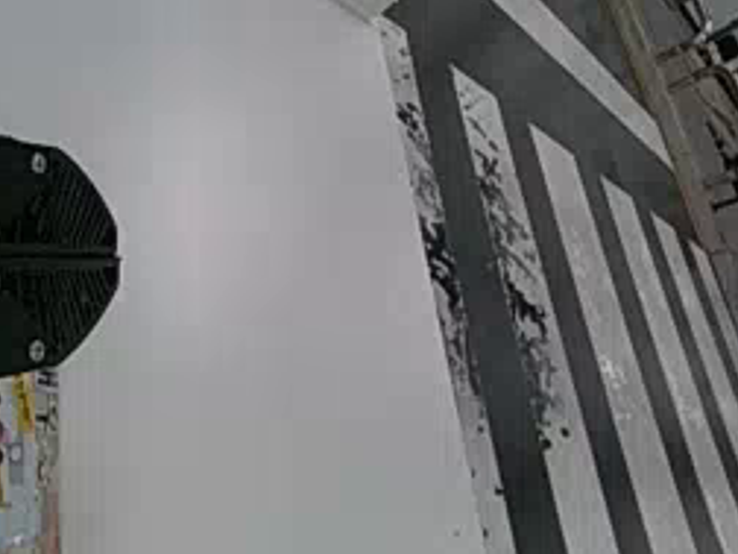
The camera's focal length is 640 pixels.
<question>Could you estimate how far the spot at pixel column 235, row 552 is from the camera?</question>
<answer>It's about 12.4 inches away.</answer>
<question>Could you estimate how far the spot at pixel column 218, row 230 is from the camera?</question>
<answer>It's about 14.9 inches away.</answer>
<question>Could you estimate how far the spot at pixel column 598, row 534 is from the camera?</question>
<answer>It's about 93.1 inches away.</answer>
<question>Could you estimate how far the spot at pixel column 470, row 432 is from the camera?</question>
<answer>It's about 76.3 inches away.</answer>
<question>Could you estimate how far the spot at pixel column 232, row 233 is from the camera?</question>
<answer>It's about 15.2 inches away.</answer>
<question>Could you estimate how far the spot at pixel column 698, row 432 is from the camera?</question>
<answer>It's about 147.9 inches away.</answer>
